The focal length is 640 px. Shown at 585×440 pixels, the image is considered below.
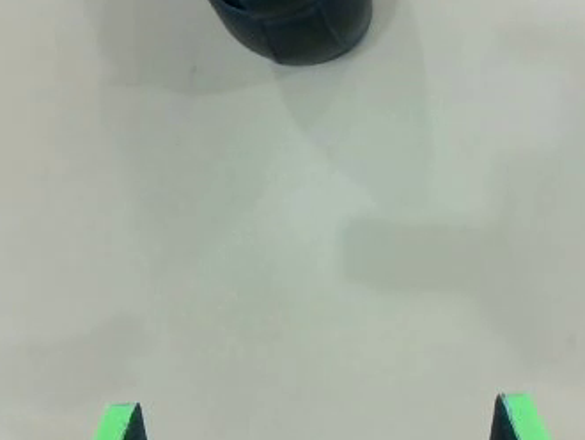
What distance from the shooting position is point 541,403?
32.1 cm

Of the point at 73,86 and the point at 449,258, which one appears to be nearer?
the point at 449,258

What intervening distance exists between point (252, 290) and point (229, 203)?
48 millimetres

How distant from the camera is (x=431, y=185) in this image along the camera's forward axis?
12.49 inches

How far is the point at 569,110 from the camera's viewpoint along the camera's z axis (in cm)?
29.8

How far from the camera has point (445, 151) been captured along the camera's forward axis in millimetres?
313

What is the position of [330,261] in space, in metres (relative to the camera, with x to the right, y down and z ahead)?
(0.020, 0.022, 0.333)

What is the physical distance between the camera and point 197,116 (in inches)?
13.26

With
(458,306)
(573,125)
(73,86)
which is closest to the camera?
(573,125)

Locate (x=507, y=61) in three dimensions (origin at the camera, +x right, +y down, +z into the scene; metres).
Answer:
(0.107, -0.079, 0.301)

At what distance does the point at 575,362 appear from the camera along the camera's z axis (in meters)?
0.314

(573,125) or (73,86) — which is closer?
(573,125)

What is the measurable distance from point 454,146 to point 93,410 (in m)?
0.265

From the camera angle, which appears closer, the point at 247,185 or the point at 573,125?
the point at 573,125

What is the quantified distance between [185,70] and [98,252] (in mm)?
116

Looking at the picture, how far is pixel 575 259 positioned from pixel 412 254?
85 mm

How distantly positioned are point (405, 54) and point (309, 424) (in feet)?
0.678

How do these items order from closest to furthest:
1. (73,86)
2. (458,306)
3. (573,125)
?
(573,125) → (458,306) → (73,86)

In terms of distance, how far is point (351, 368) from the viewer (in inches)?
13.33

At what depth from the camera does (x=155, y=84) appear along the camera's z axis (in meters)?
0.339

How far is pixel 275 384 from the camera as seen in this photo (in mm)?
348

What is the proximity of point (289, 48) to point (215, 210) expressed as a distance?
0.111 meters

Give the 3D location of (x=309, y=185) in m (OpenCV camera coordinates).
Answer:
(0.009, -0.018, 0.330)
